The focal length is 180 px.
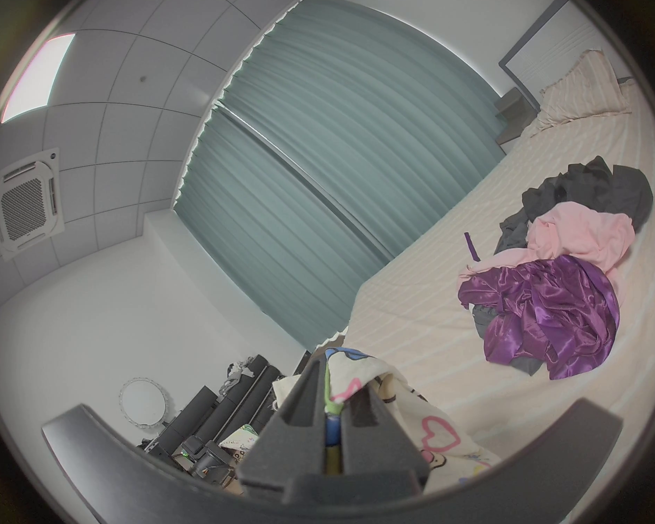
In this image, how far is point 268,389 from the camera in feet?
5.150

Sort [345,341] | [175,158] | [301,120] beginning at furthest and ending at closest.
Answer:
[175,158], [301,120], [345,341]

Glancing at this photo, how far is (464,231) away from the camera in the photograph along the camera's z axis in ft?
2.135

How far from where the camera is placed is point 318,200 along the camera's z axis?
4.932 ft

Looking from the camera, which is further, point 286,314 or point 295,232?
point 286,314

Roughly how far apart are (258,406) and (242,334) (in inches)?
30.25

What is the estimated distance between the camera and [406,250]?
109.4cm

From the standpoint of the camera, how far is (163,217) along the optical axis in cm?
189.1

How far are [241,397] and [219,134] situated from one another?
8.824 ft

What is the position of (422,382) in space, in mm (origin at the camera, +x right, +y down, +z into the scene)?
(214, 271, 328)

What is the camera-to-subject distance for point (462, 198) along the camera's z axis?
1153mm

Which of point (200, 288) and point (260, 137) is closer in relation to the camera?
point (260, 137)

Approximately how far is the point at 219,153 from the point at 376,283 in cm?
203.2

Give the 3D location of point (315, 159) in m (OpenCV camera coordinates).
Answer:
(-0.101, -0.850, 1.374)

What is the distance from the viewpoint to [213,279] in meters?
1.940

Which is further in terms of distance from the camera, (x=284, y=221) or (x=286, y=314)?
(x=286, y=314)

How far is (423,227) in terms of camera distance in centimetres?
132.3

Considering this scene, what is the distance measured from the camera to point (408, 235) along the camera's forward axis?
137.8cm

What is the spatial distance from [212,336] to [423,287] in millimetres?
2260

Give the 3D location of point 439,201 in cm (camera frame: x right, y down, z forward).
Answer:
(86.4, -47.0, 122.1)

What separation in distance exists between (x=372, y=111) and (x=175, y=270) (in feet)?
8.504

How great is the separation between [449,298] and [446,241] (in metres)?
0.383

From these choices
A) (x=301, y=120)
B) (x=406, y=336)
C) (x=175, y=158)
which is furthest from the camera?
(x=175, y=158)
